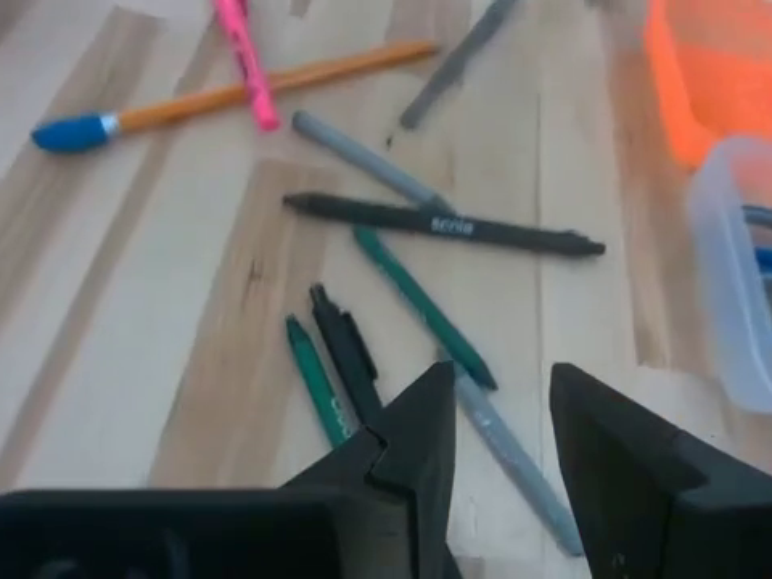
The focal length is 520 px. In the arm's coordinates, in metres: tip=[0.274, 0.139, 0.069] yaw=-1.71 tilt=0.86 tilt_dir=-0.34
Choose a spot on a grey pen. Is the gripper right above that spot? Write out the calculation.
Grey pen: at (500, 447)
Going straight down, the gripper lands at: (427, 459)
Gap right in the picture ≈ 0.028 m
Gap up in the picture ≈ 0.005 m
Picture right, in the arm's axes = (cos(yaw), sin(yaw)) = (cos(-1.71), sin(-1.71)) = (-0.139, -0.990)
Picture up, in the arm's axes = (-sin(yaw), cos(yaw)) = (0.990, -0.139)
Move = gap right · picture right + gap up · picture up = 0.028 · (-0.139, -0.990) + 0.005 · (0.990, -0.139) = (0.001, -0.028) m
Target = tip + move = (0.274, 0.139) + (0.001, -0.028) = (0.275, 0.111) m
Length of the move = √(0.001² + (-0.028)²) = 0.028 m
Lined up (within 0.02 m)? 0.028 ≥ 0.02, so no
